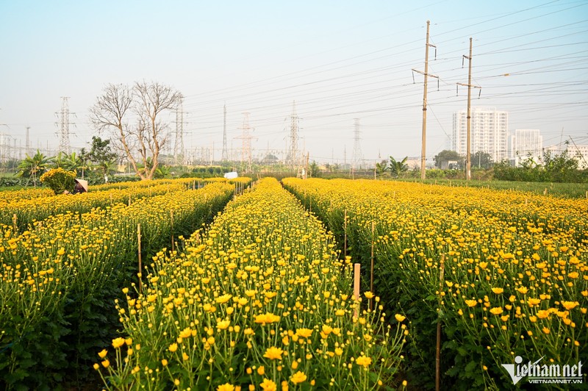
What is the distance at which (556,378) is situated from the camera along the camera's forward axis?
2836mm

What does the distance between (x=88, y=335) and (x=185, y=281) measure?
172cm

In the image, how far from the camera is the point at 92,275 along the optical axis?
509cm

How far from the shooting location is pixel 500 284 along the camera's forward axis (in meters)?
4.10

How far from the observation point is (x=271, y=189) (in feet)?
61.3

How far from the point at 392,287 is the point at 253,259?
2.94 metres

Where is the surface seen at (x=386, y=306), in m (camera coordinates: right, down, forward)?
(1.56, 1.89, 6.87)

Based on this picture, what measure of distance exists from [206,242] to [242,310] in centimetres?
244

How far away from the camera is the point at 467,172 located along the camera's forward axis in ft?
106

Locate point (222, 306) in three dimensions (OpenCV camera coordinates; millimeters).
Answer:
(-595, 924, 3363)

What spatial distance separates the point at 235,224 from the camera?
272 inches

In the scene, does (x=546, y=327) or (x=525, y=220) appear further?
(x=525, y=220)

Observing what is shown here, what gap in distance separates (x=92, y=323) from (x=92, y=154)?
45010 mm

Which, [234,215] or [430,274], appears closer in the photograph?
[430,274]

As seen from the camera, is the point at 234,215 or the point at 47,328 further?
the point at 234,215

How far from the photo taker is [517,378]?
10.1 feet

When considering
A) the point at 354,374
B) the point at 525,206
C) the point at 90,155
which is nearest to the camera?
the point at 354,374

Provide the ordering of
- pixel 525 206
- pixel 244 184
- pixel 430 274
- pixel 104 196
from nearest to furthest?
1. pixel 430 274
2. pixel 525 206
3. pixel 104 196
4. pixel 244 184

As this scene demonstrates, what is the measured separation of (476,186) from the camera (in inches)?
915

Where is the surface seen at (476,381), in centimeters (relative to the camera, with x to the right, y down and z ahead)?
(154, 157, 342)

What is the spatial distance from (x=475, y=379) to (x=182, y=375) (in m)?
2.50

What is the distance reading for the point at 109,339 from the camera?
18.6ft

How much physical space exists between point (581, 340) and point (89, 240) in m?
6.04
